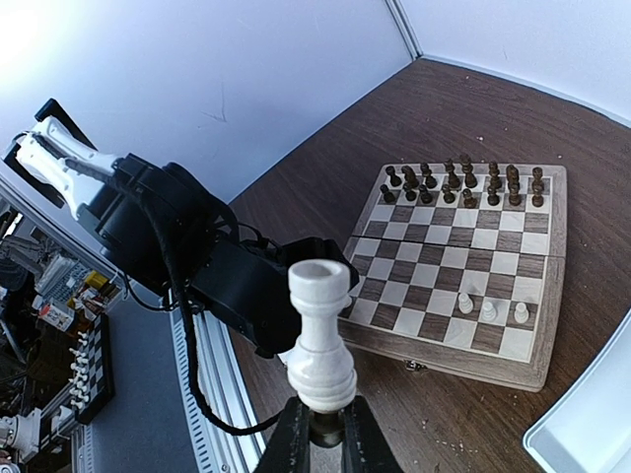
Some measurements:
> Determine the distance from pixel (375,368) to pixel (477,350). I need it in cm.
~12.5cm
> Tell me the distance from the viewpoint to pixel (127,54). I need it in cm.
~54.4cm
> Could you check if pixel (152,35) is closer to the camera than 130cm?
Yes
